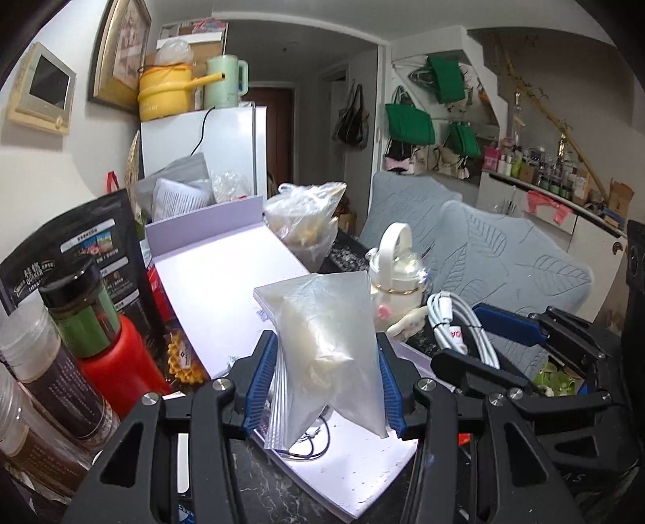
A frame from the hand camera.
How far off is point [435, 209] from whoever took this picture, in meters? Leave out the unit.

0.786

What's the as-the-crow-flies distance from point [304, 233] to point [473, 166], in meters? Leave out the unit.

2.558

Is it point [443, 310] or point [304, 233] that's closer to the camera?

point [443, 310]

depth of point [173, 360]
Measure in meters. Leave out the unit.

0.300

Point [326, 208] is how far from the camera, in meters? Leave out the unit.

0.503

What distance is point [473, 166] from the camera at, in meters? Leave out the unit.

2.122

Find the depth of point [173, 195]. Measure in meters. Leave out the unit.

0.432

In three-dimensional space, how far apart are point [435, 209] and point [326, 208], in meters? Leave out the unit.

0.489

